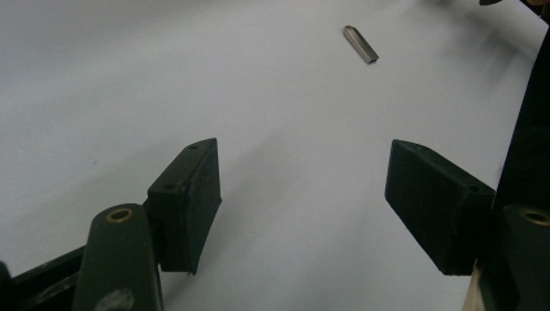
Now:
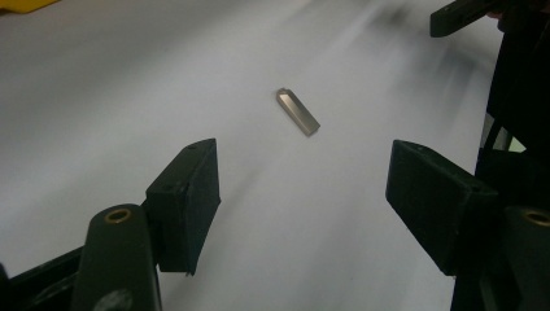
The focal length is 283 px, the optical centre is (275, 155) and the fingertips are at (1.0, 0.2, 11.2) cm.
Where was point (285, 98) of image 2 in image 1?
[351, 32]
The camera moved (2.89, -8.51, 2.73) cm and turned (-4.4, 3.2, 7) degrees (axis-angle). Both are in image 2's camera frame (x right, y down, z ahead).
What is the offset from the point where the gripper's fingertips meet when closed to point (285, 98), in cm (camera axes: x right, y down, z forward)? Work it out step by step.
Same point in image 1: (351, 32)
Lens distortion: small
With the camera's turn undone = (351, 32) rotated by (4.4, -3.2, -7) degrees = (320, -1)
Disparity in y = -1 - 98 = -99 px
Pixels from centre = -1 - 155 = -156 px
Depth = (focal length * move down - pixels from centre * move ahead) / disparity = (283 * (-8.51) - (-156) * 2.73) / (-99) = (-2408.33 - (-425.88)) / (-99) = -1982.45 / (-99) = 20.0 cm
Right of the camera = (x - centre x) * depth / focal length = (285 - 275) * 20.0 / 283 = 0.7 cm
Down from the camera = (y - centre y) * depth / focal length = (98 - 155) * 20.0 / 283 = -4.0 cm
From the fingertips = (right, down, depth) - fingertips = (0.7, -4.0, 20.0) - (1.0, 0.2, 11.2) = (-0.3, -4.2, 8.8) cm
If I closed now, would that point be between the fingertips? no
